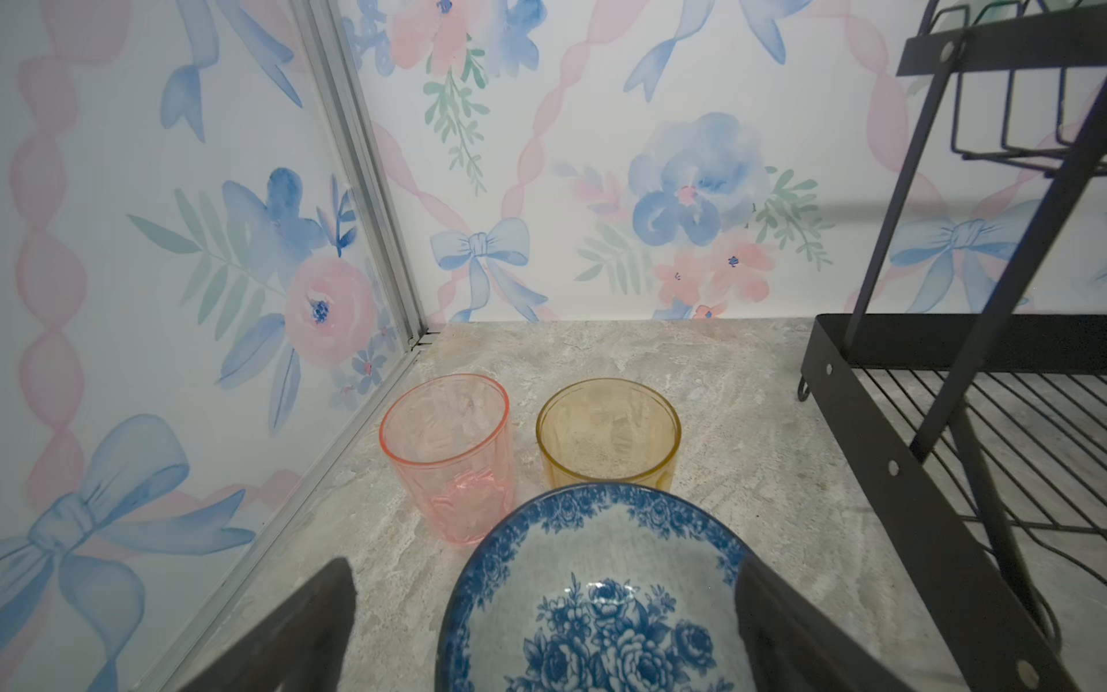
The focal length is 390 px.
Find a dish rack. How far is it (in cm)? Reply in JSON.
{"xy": [963, 405], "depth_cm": 18.5}
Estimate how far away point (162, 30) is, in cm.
28.6
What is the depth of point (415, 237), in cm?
54.1
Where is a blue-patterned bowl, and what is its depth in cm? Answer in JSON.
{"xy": [594, 597], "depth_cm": 16.8}
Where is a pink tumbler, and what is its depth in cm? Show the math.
Location: (440, 477)
Edge pixels: (405, 488), (510, 428)
Size in pixels = √((510 - 405)² + (488 - 428)²) = 121 px
True size ≈ 6.9 cm
Distance = focal length × true size / size in pixels = 390 × 6.9 / 121 = 22.2 cm
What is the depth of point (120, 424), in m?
0.259
